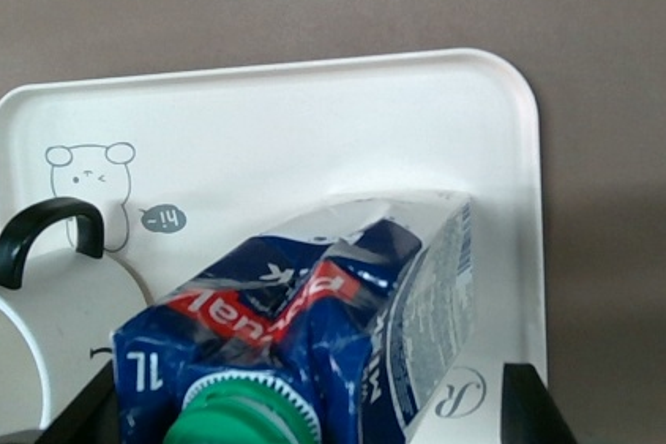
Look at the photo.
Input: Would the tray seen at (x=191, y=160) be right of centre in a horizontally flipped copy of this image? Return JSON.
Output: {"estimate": "yes"}
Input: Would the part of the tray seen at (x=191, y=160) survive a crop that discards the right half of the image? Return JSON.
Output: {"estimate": "yes"}
